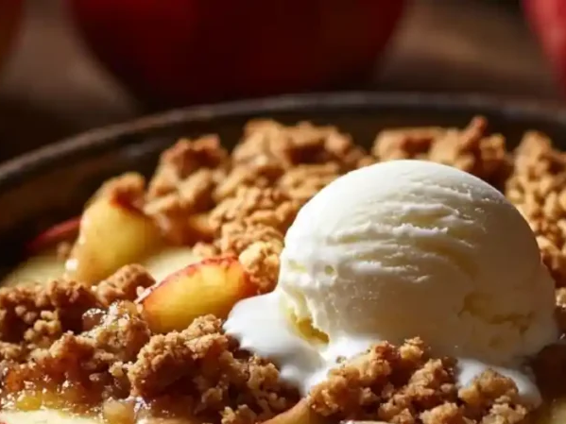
Input: How long do you think the vanilla ice cream scoop is? Tell me briefly.
Output: 0.063m, roughly.
Input: Tell me the distance between the camera and the vanilla ice cream scoop. Tell me briefly.
Output: It's 0.378m away.
